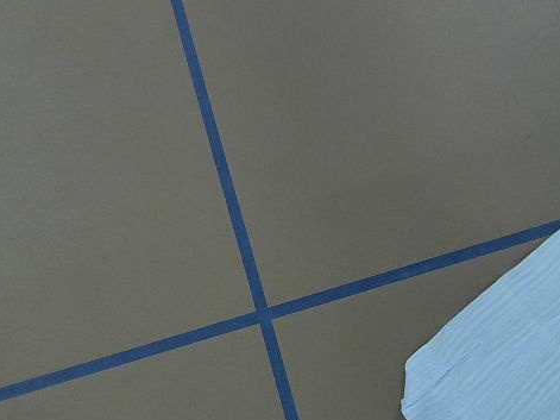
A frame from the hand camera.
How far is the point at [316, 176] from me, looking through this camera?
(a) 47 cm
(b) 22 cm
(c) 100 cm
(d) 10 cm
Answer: (a)
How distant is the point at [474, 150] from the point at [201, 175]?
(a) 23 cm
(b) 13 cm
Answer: (a)
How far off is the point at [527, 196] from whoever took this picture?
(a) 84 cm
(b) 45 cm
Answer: (b)
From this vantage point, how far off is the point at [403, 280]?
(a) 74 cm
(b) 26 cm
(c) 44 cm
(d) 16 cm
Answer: (c)
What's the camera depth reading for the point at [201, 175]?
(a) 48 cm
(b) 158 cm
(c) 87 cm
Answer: (a)
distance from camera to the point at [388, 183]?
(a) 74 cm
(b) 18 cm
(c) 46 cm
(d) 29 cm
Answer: (c)
